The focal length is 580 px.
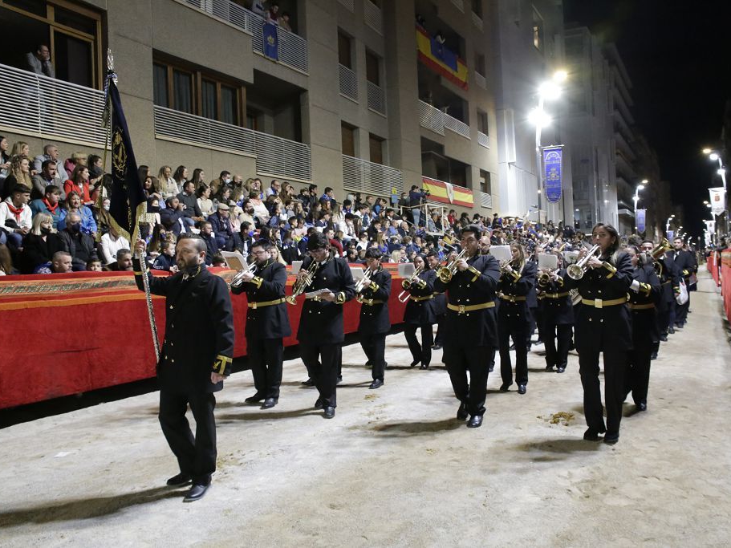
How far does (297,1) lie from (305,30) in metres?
1.11

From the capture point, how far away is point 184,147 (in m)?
16.4

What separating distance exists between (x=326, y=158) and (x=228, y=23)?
20.2 ft

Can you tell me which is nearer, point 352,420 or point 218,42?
point 352,420

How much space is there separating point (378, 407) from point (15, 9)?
1263 centimetres

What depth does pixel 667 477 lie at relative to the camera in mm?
4606

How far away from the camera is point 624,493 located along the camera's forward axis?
432 centimetres

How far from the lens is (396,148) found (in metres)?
27.8

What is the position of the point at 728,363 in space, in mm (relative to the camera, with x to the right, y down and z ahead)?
(6091, 1506, 9622)

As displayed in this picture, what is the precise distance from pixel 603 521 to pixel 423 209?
71.7ft

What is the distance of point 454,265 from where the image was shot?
21.0 ft

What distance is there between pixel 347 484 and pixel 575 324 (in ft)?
9.73

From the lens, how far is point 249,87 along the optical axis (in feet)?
69.1

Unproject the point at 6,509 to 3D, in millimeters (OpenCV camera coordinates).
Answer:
(-2705, 1779, 4419)

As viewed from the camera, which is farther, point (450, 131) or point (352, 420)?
point (450, 131)

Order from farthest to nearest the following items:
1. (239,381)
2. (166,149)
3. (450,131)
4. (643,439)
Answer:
(450,131)
(166,149)
(239,381)
(643,439)

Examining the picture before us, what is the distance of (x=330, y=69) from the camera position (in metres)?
22.9

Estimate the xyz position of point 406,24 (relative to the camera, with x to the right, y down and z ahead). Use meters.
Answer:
(2.02, -12.28, 28.50)

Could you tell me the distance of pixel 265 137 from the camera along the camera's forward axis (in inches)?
783

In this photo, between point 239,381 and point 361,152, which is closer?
point 239,381

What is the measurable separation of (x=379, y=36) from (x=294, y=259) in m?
17.7

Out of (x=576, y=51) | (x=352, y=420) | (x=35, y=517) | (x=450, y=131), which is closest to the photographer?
(x=35, y=517)

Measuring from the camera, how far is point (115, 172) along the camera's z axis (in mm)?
4878
